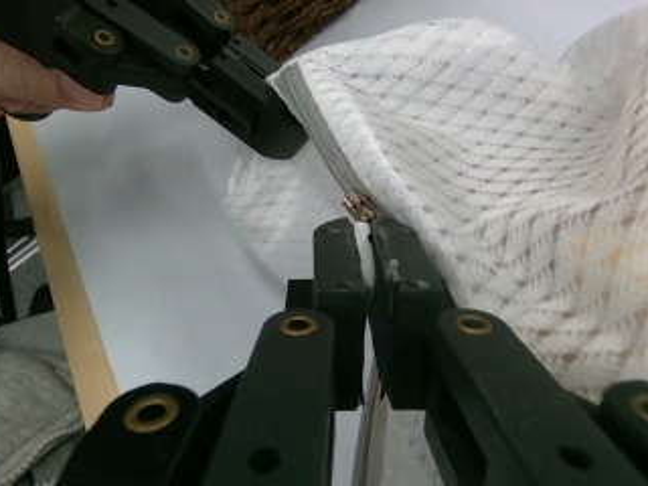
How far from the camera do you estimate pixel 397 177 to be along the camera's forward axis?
119 mm

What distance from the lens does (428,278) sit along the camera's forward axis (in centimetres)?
8.1

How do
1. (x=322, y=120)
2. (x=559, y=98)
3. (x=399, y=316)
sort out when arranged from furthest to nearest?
(x=559, y=98) → (x=322, y=120) → (x=399, y=316)

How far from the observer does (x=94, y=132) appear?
1.022 ft

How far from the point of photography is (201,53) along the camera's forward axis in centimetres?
18.1

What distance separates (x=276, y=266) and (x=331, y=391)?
135 millimetres

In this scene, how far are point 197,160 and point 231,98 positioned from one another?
0.303 feet

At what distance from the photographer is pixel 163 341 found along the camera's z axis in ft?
0.721

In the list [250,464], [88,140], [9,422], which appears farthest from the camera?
[88,140]

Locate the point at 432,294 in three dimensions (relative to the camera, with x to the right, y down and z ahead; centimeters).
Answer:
(1.9, 0.9, 7.7)

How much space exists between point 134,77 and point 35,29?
0.032 m

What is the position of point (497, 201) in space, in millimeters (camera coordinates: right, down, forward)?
(62, -15, 154)

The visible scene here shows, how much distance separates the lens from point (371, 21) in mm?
258

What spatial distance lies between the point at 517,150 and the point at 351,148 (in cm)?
7.4

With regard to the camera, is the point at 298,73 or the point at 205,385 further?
the point at 205,385

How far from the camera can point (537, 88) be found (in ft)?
0.572

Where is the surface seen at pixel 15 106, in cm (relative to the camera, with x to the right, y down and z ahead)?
(-13.5, -6.0, 19.5)

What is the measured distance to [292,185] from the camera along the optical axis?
0.183 m

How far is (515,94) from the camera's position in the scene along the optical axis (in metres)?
0.173

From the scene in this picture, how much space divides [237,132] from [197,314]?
9.3 cm

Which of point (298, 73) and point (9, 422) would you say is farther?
point (9, 422)

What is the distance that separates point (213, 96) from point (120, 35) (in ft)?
0.123
